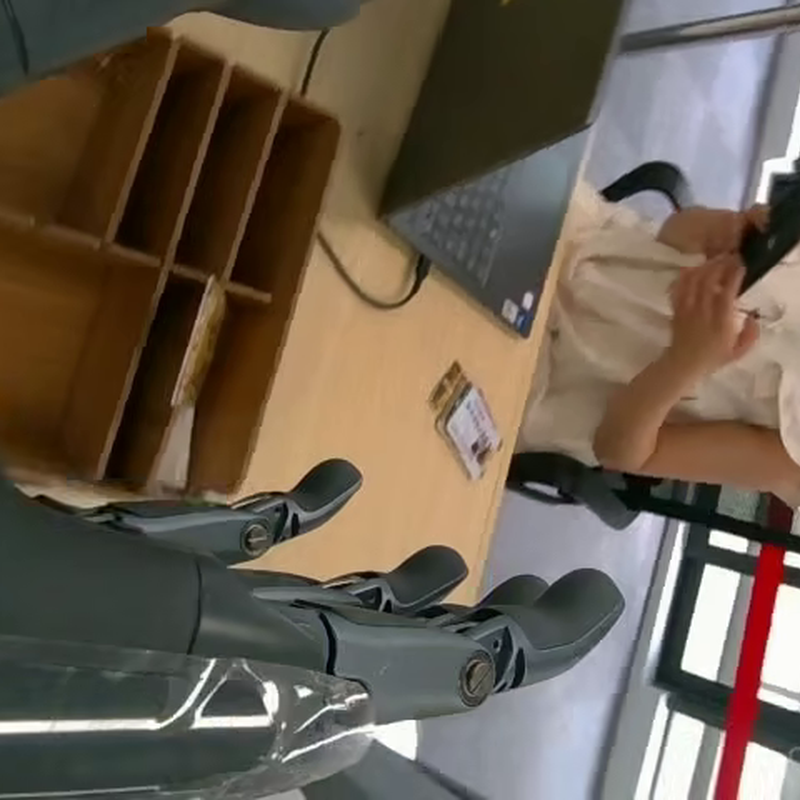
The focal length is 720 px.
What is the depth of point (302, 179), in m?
0.348
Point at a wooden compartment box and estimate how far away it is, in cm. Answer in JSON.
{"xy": [100, 357], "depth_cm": 33.2}
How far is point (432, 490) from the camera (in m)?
0.670
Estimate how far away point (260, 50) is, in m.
0.443
